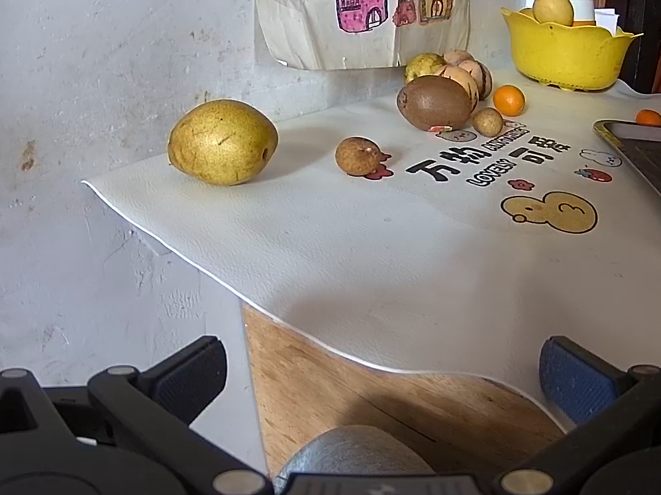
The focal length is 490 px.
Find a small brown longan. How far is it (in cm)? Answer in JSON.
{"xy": [356, 155], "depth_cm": 31.9}
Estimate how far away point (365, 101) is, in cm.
50.8
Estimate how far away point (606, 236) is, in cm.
27.3
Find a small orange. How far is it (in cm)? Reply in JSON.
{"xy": [509, 99], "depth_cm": 49.4}
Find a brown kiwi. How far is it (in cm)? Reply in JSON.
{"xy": [434, 102], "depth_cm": 40.9}
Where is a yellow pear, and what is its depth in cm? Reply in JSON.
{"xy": [220, 151], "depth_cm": 27.1}
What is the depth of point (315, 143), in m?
0.382
